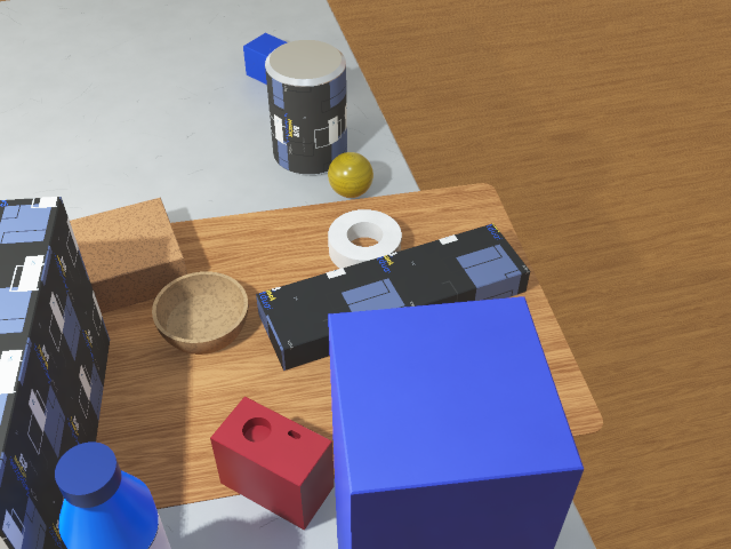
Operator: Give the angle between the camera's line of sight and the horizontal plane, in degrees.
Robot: 46
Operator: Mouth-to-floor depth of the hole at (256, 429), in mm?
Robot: 10
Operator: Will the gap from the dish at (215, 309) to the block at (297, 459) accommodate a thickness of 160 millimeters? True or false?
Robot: false
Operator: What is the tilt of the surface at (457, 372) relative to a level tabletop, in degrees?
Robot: 0
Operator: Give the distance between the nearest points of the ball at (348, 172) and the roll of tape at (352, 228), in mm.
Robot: 25
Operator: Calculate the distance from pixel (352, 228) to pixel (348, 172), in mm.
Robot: 56
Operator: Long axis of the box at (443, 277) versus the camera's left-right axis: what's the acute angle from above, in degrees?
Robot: 23
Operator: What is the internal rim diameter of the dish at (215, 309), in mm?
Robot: 70
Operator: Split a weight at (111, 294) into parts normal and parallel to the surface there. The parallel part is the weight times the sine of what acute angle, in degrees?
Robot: 90
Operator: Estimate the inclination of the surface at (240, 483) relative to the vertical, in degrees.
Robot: 0
